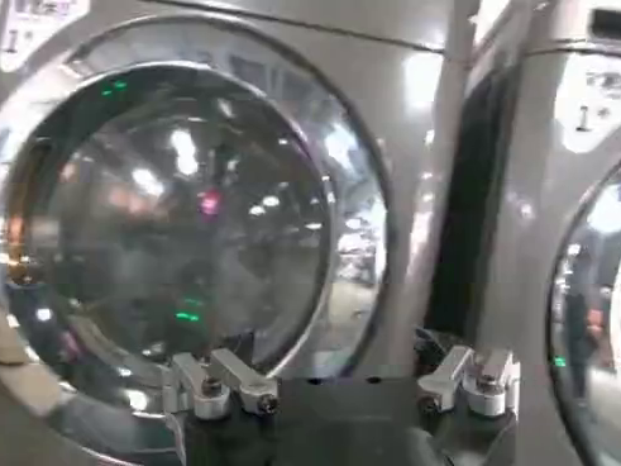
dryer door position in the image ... (180, 215)
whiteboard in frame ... no
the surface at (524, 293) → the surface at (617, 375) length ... 14.8cm
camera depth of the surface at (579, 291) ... 52.2cm
